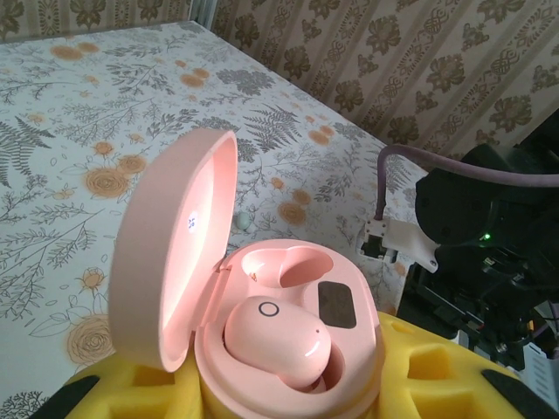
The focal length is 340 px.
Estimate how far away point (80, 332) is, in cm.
26.1
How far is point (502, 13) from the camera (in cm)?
56.3
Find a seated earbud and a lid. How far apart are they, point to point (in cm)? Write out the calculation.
Seated earbud: at (274, 336), depth ≈ 7.1 cm
Lid: at (173, 233), depth ≈ 6.4 cm
Gap across the image ≈ 2.9 cm
Depth gap = 7.1 - 6.4 = 0.7 cm
Straight-line distance = √(gap across the image² + depth gap²) = √(2.9² + 0.7²) = 3.0 cm
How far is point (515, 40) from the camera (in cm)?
57.2
